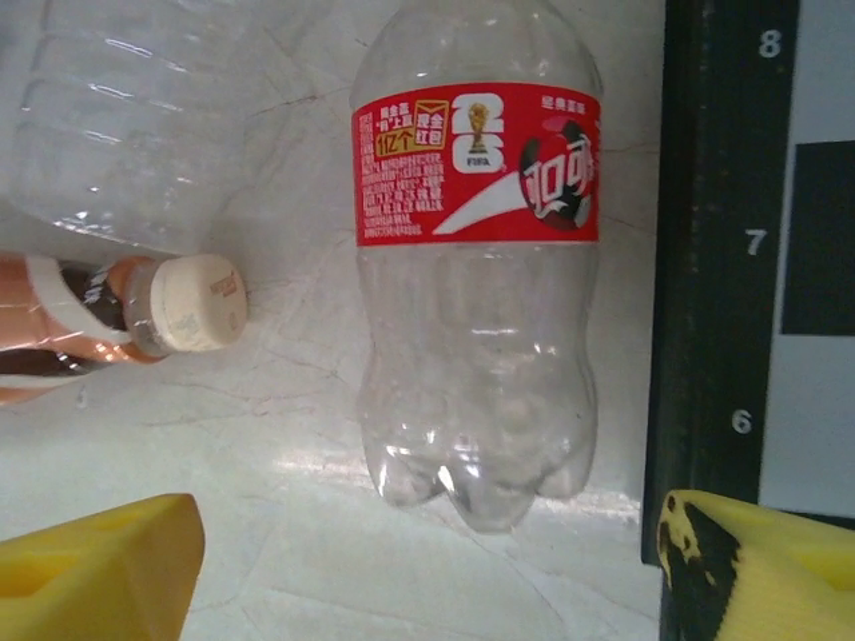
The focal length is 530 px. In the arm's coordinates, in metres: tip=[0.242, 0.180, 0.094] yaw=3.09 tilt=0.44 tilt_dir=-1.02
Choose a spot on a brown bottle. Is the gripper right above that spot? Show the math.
Brown bottle: pixel (75, 319)
Going straight down, the gripper lands at: (461, 461)
Offset right in the picture ≈ -0.128 m
Offset up in the picture ≈ 0.030 m
Picture right, in the arm's axes = (cos(yaw), sin(yaw)) = (cos(3.09), sin(3.09)) = (-0.999, 0.052)
Picture up, in the arm's axes = (-sin(yaw), cos(yaw)) = (-0.052, -0.999)
Move = offset right × picture right + offset up × picture up = -0.128 × (-0.999, 0.052) + 0.030 × (-0.052, -0.999) = (0.126, -0.037) m
Goal = tip + move = (0.242, 0.180) + (0.126, -0.037) = (0.368, 0.143) m
Distance to move = √(0.126² + (-0.037)²) = 0.131 m
Lined up (within 0.02 m)? 0.131 ≥ 0.02, so no
